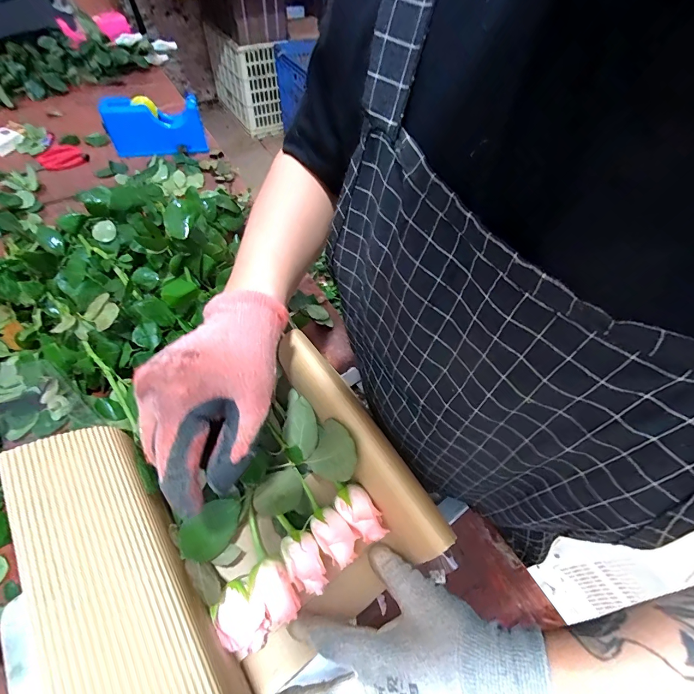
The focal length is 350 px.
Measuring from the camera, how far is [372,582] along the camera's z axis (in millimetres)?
288

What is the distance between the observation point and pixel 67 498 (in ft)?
0.776

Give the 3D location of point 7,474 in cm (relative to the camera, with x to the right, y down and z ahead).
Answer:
(-21.6, 8.1, 22.4)

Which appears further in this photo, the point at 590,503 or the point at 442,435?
the point at 442,435

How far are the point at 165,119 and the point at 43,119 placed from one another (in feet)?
1.811

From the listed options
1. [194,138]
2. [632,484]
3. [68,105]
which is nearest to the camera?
[632,484]

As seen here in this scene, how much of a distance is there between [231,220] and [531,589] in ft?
2.153

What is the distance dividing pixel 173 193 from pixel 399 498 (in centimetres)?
79.8

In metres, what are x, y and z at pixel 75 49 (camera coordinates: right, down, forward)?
(-0.988, -1.082, 1.281)

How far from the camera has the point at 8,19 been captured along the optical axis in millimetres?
1283

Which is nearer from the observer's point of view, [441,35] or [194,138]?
[441,35]

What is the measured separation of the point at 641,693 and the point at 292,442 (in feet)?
0.885

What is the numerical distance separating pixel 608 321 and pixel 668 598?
0.747ft

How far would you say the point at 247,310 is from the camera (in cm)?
24.5

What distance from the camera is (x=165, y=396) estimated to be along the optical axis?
19.4cm

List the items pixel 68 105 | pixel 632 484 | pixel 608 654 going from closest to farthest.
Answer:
1. pixel 632 484
2. pixel 608 654
3. pixel 68 105

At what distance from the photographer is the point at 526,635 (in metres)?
0.220

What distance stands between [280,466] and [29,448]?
0.576 ft

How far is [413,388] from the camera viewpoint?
0.242m

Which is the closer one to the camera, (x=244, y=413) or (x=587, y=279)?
(x=587, y=279)

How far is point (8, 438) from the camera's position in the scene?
0.437 metres

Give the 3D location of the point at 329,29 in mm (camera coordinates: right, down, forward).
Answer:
(-12, -218, 241)

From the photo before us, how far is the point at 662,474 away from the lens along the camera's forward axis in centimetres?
14.5
